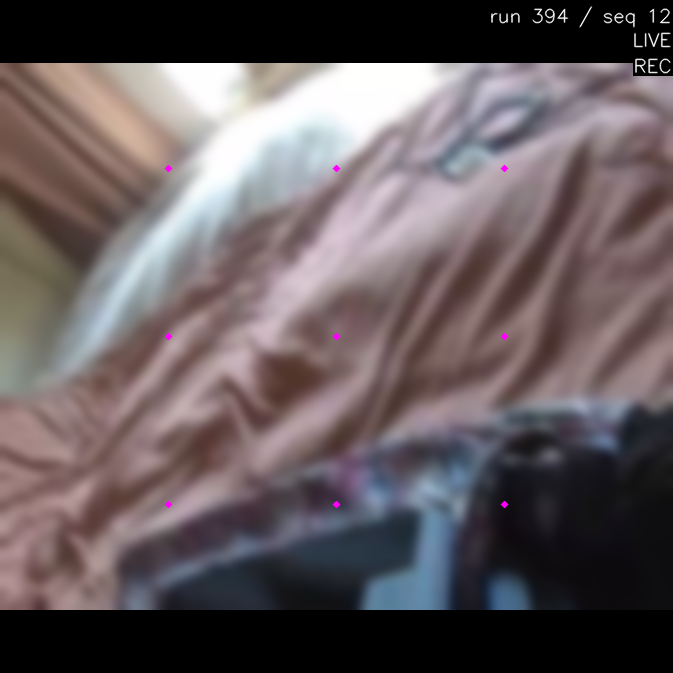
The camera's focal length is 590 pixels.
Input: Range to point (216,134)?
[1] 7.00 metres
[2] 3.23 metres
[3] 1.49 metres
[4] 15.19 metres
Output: 3
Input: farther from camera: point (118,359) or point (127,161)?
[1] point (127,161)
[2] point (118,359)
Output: 1
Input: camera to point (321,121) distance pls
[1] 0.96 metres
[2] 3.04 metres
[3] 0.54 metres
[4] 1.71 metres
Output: 1
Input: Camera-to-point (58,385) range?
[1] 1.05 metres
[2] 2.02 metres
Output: 1
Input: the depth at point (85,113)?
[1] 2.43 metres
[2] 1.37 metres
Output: 2
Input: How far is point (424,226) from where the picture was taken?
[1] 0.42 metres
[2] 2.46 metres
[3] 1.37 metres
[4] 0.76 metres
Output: 1
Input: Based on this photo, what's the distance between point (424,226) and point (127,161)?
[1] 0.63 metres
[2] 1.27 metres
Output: 2
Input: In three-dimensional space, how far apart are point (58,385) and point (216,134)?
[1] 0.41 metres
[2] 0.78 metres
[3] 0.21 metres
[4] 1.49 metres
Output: 2
